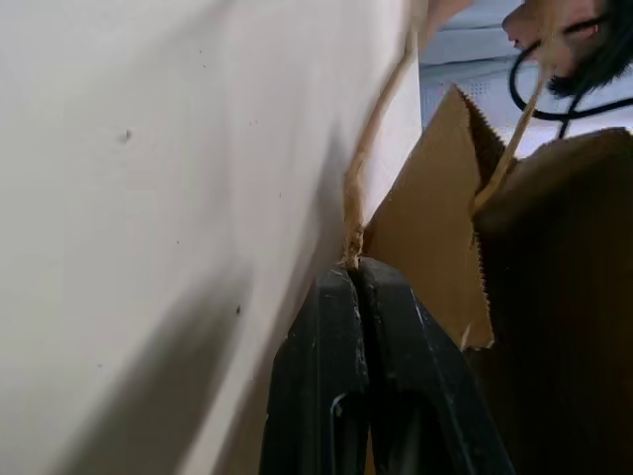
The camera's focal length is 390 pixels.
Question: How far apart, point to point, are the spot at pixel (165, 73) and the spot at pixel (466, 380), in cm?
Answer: 7.8 cm.

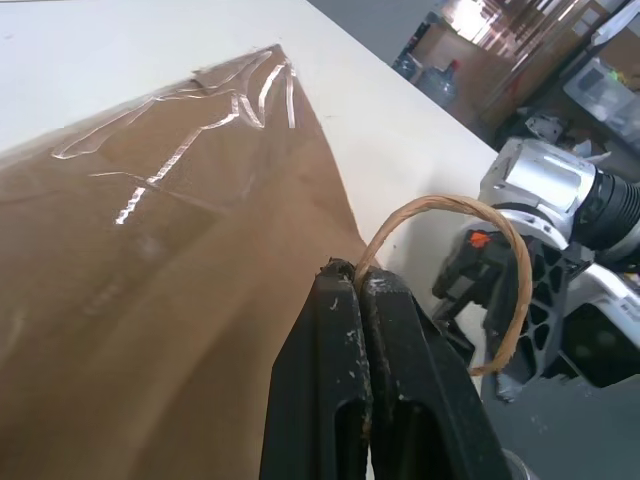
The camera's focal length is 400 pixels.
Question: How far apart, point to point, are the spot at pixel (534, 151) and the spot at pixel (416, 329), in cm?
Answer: 23.7 cm.

